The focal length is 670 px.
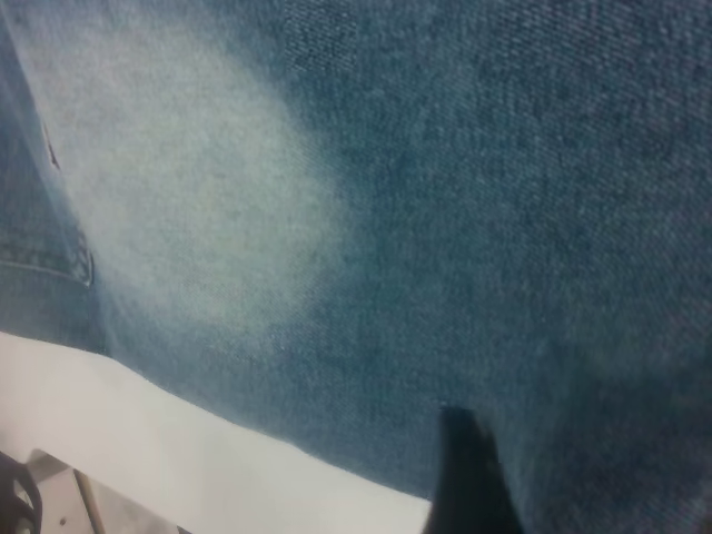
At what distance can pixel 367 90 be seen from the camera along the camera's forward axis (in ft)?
0.467

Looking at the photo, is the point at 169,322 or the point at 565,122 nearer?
the point at 565,122

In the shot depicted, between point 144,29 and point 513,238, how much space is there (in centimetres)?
11.0

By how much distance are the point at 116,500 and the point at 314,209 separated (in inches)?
10.44

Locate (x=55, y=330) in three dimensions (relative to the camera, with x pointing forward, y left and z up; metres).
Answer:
(0.289, 0.125, -0.024)

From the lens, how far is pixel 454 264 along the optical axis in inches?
5.77

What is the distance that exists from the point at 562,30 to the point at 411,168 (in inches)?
1.59

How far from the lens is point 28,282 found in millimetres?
292

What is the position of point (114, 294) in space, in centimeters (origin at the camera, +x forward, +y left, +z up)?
(24.6, 8.5, -0.8)

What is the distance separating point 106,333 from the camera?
10.65 inches

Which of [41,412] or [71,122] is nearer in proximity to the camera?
[71,122]

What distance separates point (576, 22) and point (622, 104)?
0.016 m

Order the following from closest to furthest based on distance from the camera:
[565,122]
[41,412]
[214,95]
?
1. [565,122]
2. [214,95]
3. [41,412]

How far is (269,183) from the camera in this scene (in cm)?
16.8

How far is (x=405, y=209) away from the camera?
0.149m

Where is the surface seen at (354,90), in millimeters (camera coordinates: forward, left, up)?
(144, -1, 39)

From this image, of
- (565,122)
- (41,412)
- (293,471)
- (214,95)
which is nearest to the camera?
(565,122)

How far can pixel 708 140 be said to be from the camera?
111 millimetres

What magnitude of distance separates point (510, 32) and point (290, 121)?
0.179 feet

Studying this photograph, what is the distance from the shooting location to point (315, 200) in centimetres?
16.2

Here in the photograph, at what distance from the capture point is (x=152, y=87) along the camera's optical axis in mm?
183

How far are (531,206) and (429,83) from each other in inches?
1.24

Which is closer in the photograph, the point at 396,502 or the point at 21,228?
the point at 396,502
